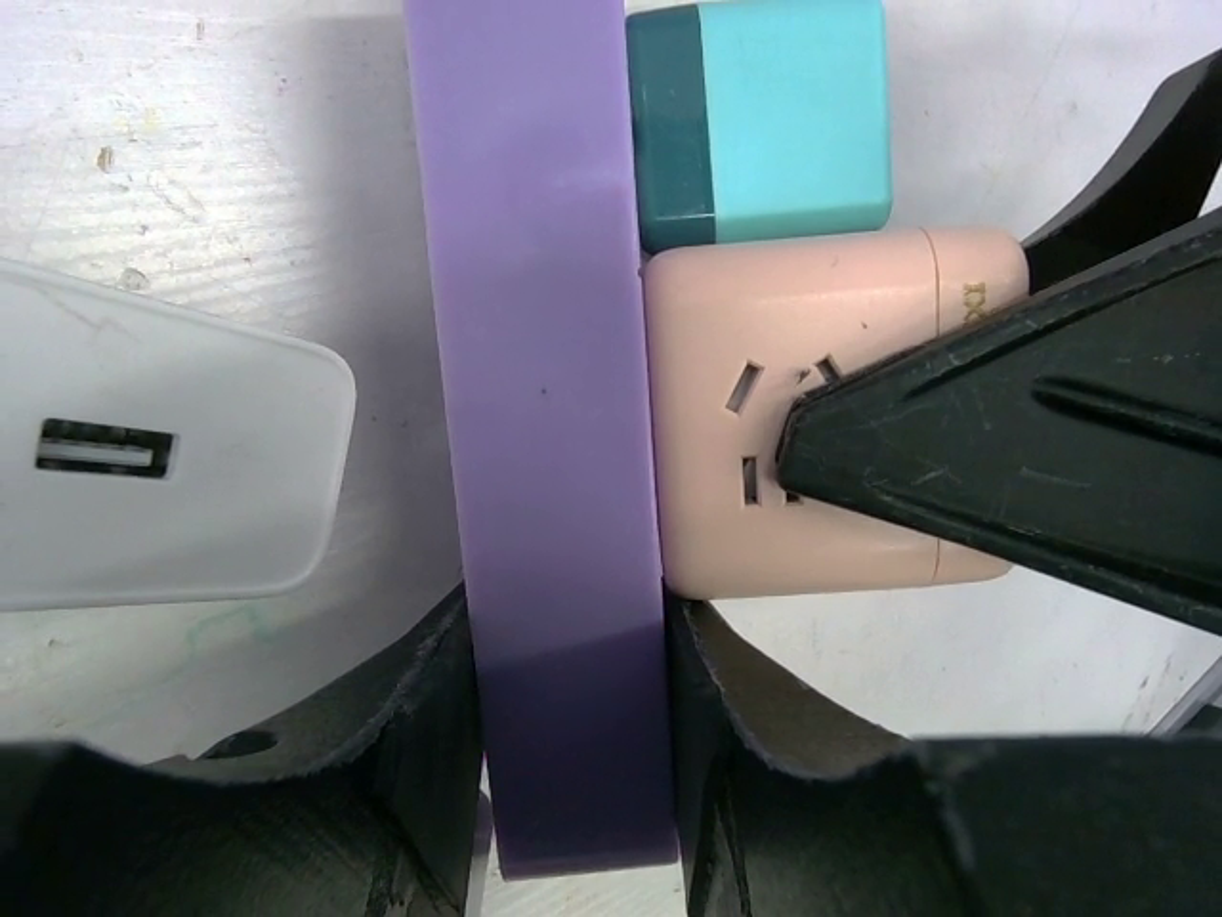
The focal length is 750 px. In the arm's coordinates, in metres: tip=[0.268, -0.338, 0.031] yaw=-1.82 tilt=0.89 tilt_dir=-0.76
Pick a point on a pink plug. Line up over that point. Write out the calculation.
Pink plug: at (783, 325)
Going straight down, the gripper lands at: (531, 563)
Gap right in the picture ≈ 0.007 m
Gap up in the picture ≈ 0.048 m
Picture right, in the arm's axes = (cos(yaw), sin(yaw)) = (cos(-1.82), sin(-1.82)) = (-0.247, -0.969)
Picture up, in the arm's axes = (-sin(yaw), cos(yaw)) = (0.969, -0.247)
Move = gap right × picture right + gap up × picture up = 0.007 × (-0.247, -0.969) + 0.048 × (0.969, -0.247) = (0.045, -0.019) m
New position = tip + move = (0.268, -0.338) + (0.045, -0.019) = (0.313, -0.357) m
Distance to move = √(0.045² + (-0.019)²) = 0.049 m
Lined up before moving (within 0.02 m)? 0.049 ≥ 0.02, so no
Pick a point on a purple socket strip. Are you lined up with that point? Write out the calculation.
Purple socket strip: at (535, 383)
Going straight down, the gripper lands at: (531, 563)
Gap right in the picture ≈ -0.022 m
Gap up in the picture ≈ 0.040 m
Picture right, in the arm's axes = (cos(yaw), sin(yaw)) = (cos(-1.82), sin(-1.82)) = (-0.247, -0.969)
Picture up, in the arm's axes = (-sin(yaw), cos(yaw)) = (0.969, -0.247)
Move = gap right × picture right + gap up × picture up = -0.022 × (-0.247, -0.969) + 0.040 × (0.969, -0.247) = (0.044, 0.011) m
New position = tip + move = (0.268, -0.338) + (0.044, 0.011) = (0.312, -0.327) m
Distance to move = √(0.044² + 0.011²) = 0.045 m
Lined up (within 0.02 m)? 0.045 ≥ 0.02, so no
